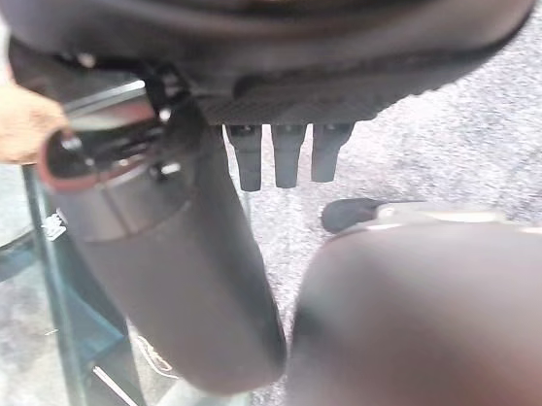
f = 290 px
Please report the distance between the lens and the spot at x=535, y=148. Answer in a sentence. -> It's roughly 497 millimetres from the lens.
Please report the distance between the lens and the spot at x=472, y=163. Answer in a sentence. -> It's roughly 516 millimetres from the lens.
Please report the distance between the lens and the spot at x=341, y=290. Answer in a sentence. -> It's roughly 154 millimetres from the lens.
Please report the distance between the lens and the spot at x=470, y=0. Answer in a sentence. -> It's roughly 45 millimetres from the lens.
